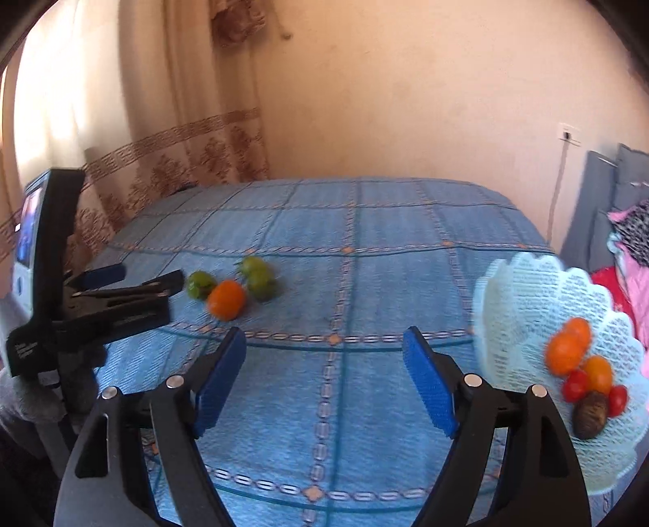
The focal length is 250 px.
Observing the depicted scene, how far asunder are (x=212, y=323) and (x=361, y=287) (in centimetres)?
15.6

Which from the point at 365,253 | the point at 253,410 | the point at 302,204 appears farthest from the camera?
the point at 302,204

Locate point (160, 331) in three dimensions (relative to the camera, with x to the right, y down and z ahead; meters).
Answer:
(-0.176, 0.073, 0.220)

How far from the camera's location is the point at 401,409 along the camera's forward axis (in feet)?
0.49

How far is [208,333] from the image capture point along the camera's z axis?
0.22 meters

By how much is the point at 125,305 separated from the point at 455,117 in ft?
3.86

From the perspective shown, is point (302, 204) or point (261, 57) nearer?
point (302, 204)

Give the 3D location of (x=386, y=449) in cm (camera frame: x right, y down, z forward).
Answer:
(4.2, 12.3, 12.8)

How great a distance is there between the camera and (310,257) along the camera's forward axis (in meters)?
0.30

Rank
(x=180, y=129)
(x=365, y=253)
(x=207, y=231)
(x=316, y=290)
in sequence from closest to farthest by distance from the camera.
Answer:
1. (x=316, y=290)
2. (x=365, y=253)
3. (x=207, y=231)
4. (x=180, y=129)

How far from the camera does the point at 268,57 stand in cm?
80.1

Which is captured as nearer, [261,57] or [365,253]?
[365,253]

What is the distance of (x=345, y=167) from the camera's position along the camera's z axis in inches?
42.39

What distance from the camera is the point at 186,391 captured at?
6.5 centimetres

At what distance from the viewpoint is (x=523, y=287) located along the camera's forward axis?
0.17 m

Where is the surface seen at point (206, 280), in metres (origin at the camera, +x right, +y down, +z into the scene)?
(-0.126, 0.018, 0.247)

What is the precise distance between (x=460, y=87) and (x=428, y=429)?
45.41 inches

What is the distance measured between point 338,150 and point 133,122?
0.84 meters

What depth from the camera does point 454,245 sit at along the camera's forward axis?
0.28 meters

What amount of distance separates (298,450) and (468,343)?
0.523 feet

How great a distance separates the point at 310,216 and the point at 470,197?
0.30m

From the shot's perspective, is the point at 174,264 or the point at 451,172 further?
the point at 451,172

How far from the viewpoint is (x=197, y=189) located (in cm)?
56.8
